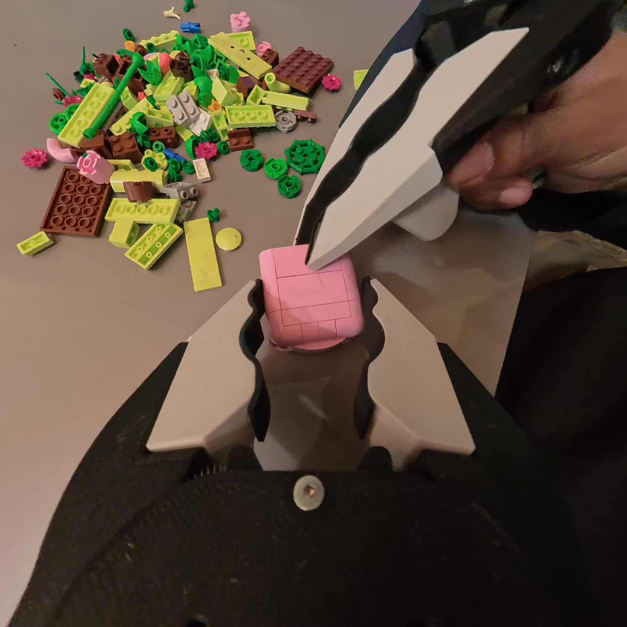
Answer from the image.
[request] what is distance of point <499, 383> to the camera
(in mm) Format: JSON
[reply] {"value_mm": 164}
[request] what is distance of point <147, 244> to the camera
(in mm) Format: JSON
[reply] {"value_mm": 159}
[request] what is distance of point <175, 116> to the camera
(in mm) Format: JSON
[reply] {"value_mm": 176}
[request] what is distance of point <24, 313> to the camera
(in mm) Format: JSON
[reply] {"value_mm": 150}
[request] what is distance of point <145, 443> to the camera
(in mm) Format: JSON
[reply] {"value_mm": 62}
